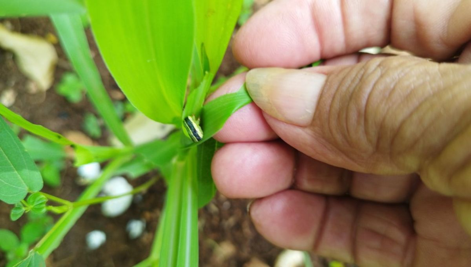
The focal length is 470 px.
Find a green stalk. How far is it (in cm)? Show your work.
Location: (88, 70)
Opposite edges: (61, 14), (125, 145)
Span in pixels = √((125 - 61)² + (145 - 14)²) = 146 px
Actual span ≈ 5.0 cm
Depth = focal length · actual span / span in pixels = 470 · 5.0 / 146 = 16.1 cm
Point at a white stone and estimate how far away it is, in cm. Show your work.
Location: (118, 202)
Opposite edges: (111, 216), (121, 176)
Span in pixels = √((121 - 111)² + (216 - 176)²) = 41 px
Actual span ≈ 1.7 cm
Depth = focal length · actual span / span in pixels = 470 · 1.7 / 41 = 19.5 cm
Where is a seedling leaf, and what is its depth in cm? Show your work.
Location: (70, 87)
Opposite edges: (64, 73), (77, 101)
Span in pixels = √((77 - 64)² + (101 - 73)²) = 31 px
Actual span ≈ 1.4 cm
Depth = focal length · actual span / span in pixels = 470 · 1.4 / 31 = 21.2 cm
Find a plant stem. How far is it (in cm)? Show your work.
Location: (75, 212)
Opposite edges: (40, 254), (122, 156)
Span in pixels = √((122 - 40)² + (254 - 156)²) = 128 px
Actual span ≈ 3.8 cm
Depth = focal length · actual span / span in pixels = 470 · 3.8 / 128 = 14.0 cm
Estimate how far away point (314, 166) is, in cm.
16.2
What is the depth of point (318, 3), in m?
0.155
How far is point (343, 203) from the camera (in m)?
0.168
